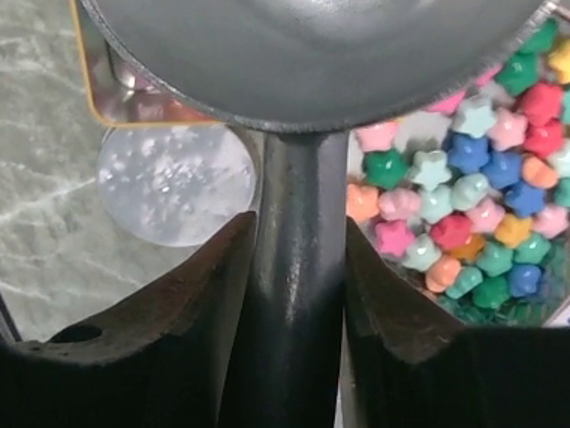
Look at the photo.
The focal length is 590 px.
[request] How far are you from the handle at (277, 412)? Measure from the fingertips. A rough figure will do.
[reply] 5 cm
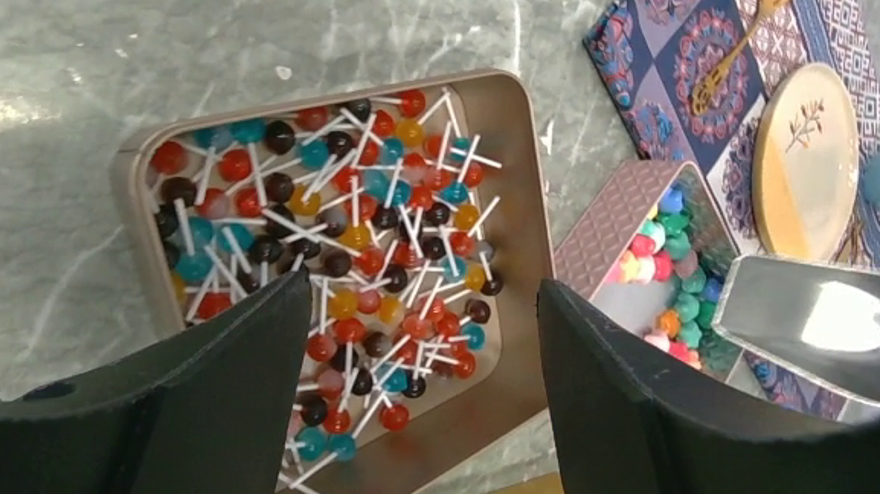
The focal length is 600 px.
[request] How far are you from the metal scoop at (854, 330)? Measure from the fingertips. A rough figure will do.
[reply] 37 cm
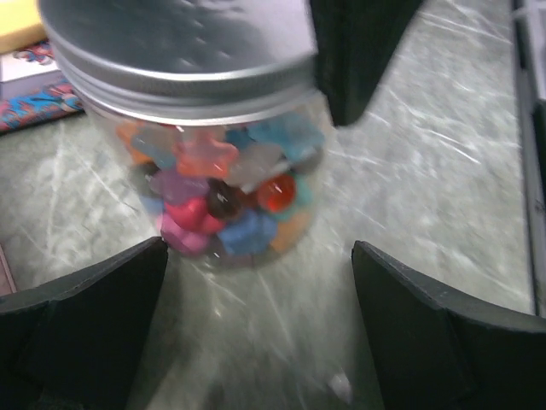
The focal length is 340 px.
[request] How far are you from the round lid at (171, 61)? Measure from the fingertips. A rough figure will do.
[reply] 9 cm
